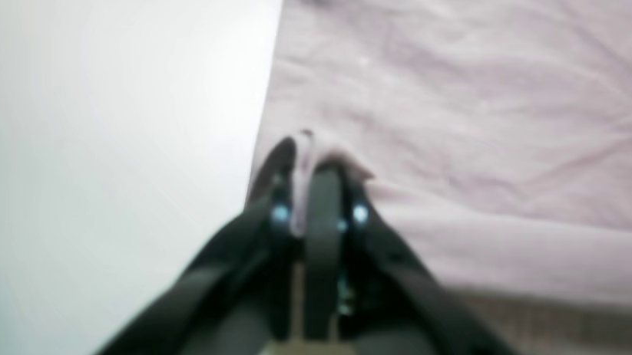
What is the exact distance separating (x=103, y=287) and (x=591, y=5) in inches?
11.73

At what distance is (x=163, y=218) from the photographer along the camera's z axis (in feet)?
0.65

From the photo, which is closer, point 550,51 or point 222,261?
point 222,261

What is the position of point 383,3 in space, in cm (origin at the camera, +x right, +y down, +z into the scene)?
(3.6, -9.3, 23.6)

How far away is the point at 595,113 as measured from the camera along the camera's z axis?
231mm

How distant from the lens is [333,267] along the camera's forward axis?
0.10m

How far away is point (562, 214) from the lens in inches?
8.52

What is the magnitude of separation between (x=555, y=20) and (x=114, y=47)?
0.24 meters

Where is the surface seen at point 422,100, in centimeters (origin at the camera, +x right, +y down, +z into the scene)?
(5.7, -4.0, 22.8)

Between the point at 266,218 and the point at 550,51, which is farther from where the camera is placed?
the point at 550,51

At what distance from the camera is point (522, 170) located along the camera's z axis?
22.2cm

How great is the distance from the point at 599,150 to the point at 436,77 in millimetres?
95

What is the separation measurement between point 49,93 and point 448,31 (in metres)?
0.21

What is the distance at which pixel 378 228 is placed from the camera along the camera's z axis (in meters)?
0.10

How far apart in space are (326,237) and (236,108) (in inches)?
5.43

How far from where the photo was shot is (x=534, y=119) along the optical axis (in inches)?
9.01

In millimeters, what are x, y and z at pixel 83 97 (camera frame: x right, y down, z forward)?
(-118, -40, 214)

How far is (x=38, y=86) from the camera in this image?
0.704 ft

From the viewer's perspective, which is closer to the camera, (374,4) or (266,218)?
(266,218)

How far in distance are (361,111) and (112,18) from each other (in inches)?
5.54

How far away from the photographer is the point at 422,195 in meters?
0.21
